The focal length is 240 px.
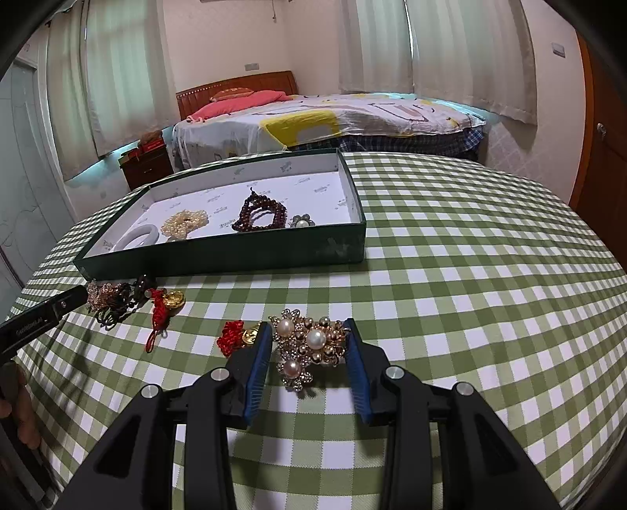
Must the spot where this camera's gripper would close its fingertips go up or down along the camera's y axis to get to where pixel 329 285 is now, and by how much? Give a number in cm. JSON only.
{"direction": "up", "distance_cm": 2.6}

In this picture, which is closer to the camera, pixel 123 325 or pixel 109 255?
pixel 123 325

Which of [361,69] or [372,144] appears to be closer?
[372,144]

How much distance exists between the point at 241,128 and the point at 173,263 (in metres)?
0.535

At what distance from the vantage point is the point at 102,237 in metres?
0.242

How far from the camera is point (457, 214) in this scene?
0.220 m

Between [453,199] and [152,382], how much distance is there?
347 millimetres

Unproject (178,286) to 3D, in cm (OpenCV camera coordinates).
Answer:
(-10.8, 1.4, 18.5)

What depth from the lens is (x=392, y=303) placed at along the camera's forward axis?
0.484ft

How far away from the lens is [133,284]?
0.189m

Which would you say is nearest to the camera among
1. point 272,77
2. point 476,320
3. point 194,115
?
point 476,320

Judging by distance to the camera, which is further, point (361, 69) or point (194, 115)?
point (194, 115)

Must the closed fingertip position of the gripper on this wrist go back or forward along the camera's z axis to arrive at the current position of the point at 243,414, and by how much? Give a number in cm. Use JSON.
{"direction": "back", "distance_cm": 6.5}

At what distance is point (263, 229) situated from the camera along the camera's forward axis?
20.9 cm

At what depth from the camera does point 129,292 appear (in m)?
0.180

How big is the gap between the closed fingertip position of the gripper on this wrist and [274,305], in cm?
4.0

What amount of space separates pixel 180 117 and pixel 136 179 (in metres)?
0.772

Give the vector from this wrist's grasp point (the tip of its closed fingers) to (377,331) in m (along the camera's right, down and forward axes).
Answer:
(0.042, 0.000, 0.005)

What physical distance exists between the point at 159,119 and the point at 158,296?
2451 mm

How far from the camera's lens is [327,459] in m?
0.084

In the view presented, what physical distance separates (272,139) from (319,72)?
2222mm

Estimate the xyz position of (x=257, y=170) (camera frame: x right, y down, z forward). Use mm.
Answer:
(-71, -147, 332)

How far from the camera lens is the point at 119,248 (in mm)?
244

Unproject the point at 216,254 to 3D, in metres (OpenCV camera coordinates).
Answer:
(-0.068, -0.012, 0.176)

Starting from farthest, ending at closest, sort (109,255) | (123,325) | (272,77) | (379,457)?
(272,77)
(109,255)
(123,325)
(379,457)

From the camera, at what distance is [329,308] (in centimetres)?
15.3

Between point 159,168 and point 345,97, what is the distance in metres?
1.649
